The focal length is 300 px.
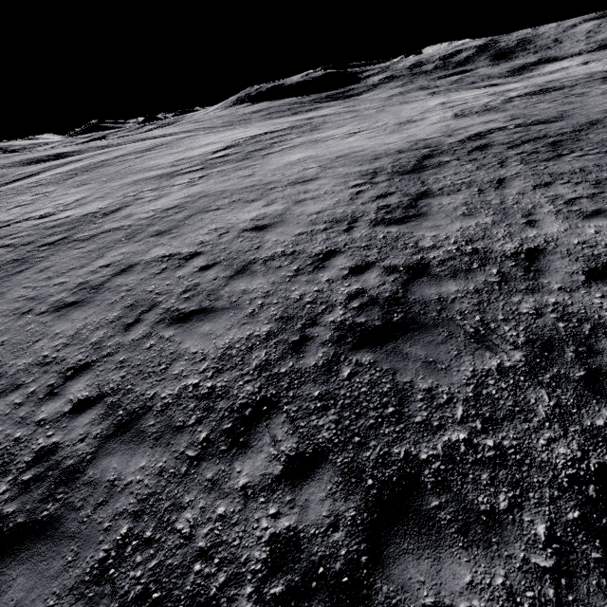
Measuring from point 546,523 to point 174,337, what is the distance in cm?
620

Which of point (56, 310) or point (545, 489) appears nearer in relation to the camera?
point (545, 489)

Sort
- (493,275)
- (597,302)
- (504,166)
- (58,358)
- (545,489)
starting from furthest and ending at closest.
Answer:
(504,166), (58,358), (493,275), (597,302), (545,489)

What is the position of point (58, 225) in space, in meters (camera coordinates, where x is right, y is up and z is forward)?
(-12.55, 4.01, 15.54)

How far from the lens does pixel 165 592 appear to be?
3.23 metres

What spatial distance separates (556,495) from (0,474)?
24.5 ft

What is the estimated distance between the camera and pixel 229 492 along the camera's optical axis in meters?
3.83

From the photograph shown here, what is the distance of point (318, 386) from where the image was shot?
469 centimetres

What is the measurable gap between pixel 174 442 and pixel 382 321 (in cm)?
384

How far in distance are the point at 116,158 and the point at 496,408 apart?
43373 mm

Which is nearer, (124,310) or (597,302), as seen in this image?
(597,302)

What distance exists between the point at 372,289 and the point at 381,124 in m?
20.2

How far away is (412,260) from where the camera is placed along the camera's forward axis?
652 cm

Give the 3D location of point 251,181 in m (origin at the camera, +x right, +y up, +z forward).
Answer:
(-2.42, 5.71, 14.21)

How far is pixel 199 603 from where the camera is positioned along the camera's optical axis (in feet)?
10.2

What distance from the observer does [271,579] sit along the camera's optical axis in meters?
3.15

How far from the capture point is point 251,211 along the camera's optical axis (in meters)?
10.9

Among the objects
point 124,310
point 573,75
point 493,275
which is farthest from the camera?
point 573,75

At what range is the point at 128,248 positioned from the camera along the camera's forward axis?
10562 mm

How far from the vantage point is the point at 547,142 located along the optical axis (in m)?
10.7

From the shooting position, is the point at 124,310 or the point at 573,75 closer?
the point at 124,310

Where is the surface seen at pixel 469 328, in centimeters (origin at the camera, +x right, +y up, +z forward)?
(271, -41, 494)

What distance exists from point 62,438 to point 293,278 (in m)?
5.03
